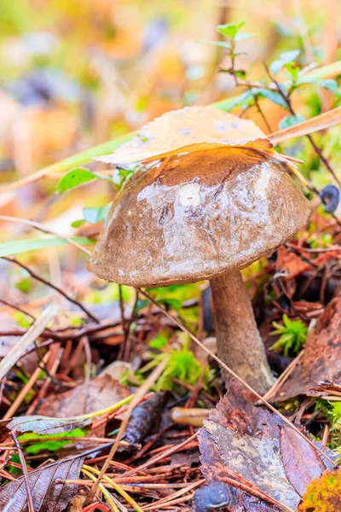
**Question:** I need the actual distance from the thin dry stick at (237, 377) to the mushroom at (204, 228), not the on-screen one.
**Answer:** 49 mm.

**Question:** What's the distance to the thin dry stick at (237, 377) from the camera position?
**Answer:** 173 mm.

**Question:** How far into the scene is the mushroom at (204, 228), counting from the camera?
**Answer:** 157 mm.

